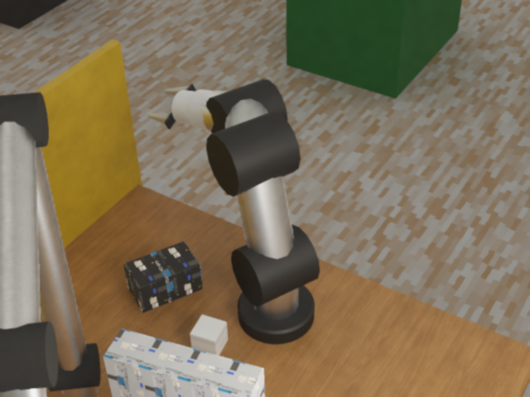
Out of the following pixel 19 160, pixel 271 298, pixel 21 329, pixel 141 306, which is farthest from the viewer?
pixel 141 306

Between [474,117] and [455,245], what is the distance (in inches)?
28.65

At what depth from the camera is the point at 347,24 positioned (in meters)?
3.244

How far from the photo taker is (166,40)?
3720 mm

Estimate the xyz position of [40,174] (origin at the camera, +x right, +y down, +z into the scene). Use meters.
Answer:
(-0.269, -0.028, 1.021)

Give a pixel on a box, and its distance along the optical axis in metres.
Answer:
(163, 276), 1.509 metres

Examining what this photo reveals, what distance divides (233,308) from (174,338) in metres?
0.123

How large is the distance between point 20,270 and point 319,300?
0.781 metres

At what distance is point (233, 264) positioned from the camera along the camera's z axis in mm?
1445

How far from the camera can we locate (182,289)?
1.546m

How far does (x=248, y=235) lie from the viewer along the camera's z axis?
1383 mm

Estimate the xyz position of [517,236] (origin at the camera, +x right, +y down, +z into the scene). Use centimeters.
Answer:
(80.8, 12.0, 271.1)

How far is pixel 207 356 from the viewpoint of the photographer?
1072 millimetres

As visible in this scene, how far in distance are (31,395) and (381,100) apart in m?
2.656

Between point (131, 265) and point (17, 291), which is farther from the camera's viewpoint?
point (131, 265)

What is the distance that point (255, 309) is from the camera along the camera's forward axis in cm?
148.2

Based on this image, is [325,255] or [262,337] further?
[325,255]

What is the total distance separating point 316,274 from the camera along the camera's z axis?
1.424 meters
